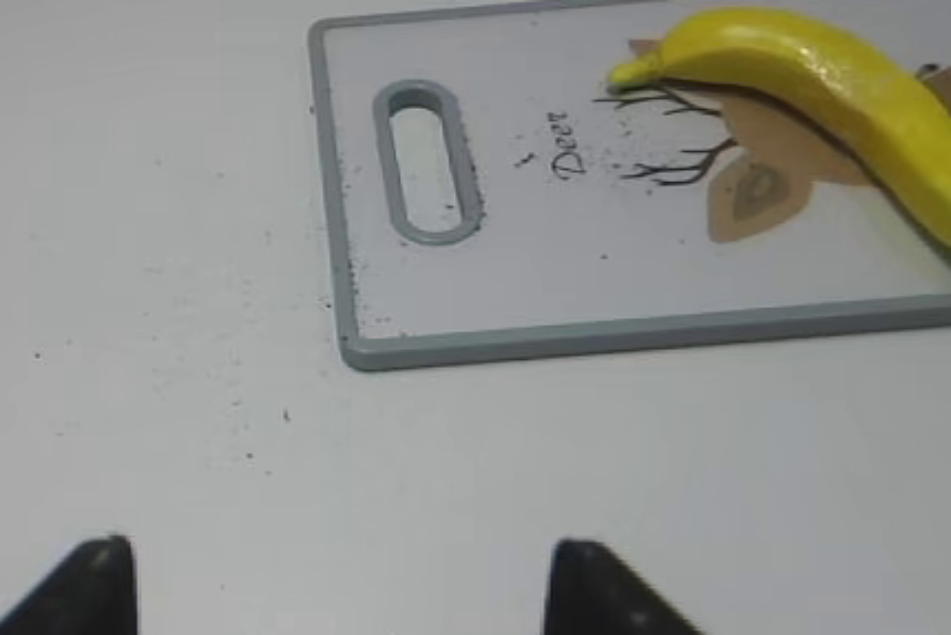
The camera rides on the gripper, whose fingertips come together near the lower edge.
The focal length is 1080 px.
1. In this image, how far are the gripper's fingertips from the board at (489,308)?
12.6 inches
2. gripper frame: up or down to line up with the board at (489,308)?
down
